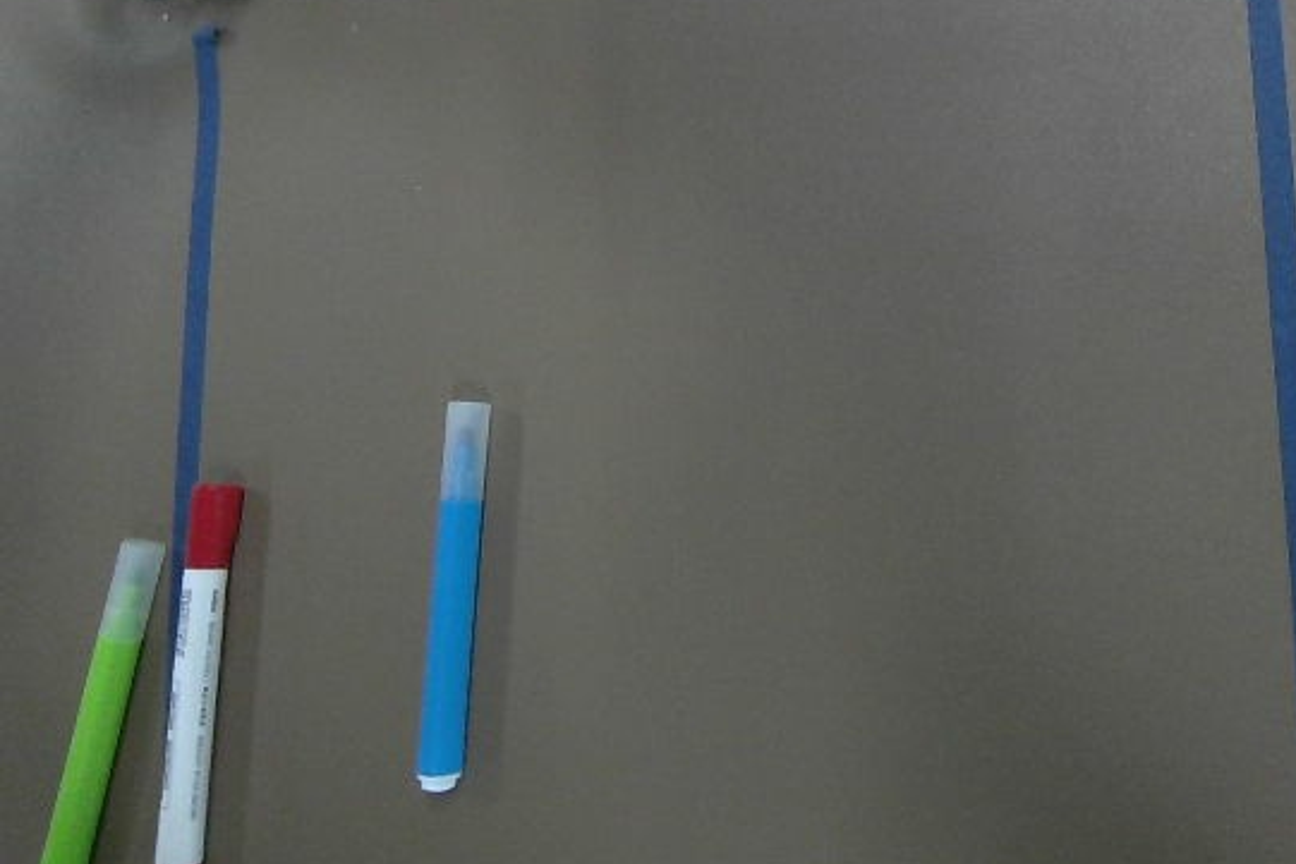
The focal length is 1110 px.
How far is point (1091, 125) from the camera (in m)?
0.372
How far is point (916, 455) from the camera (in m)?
0.368
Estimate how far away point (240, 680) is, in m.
0.411
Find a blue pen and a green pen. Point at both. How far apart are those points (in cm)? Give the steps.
Blue pen: pixel (456, 577), depth ≈ 38.6 cm
Green pen: pixel (108, 680), depth ≈ 41.4 cm
Difference in the image plane ≈ 14.6 cm
Depth difference = 41.4 - 38.6 = 2.8 cm
Total distance = √(difference in the image plane² + depth difference²) = √(14.6² + 2.8²) = 14.9 cm
